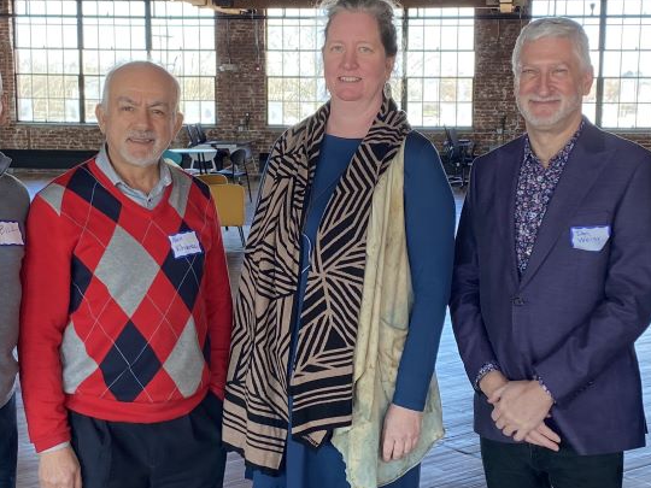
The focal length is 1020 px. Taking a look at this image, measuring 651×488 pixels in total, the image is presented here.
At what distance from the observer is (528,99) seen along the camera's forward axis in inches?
83.4

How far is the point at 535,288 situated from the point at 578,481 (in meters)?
0.41

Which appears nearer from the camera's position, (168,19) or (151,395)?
(151,395)

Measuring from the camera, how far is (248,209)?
49.9ft

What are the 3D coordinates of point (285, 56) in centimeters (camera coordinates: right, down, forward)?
(-81, -379, 2086)

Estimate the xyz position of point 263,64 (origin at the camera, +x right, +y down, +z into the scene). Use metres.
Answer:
(-1.25, -3.62, 20.89)

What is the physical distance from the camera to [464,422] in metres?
5.14

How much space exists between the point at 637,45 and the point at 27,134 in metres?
12.5

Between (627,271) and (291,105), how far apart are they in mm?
19037

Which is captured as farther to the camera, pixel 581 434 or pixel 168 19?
pixel 168 19

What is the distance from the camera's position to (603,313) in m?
2.05

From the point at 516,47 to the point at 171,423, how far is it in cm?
110

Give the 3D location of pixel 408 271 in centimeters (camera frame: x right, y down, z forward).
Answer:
(17, 6, 213)

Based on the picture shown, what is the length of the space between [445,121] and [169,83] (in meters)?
18.8

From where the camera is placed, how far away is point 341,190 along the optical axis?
2.11m

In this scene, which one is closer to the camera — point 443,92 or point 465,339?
point 465,339

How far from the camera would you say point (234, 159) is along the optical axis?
49.6ft

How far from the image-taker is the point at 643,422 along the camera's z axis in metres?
2.11

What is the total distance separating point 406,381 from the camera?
210 centimetres

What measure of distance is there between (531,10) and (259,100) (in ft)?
18.5

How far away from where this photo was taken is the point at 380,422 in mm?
2114
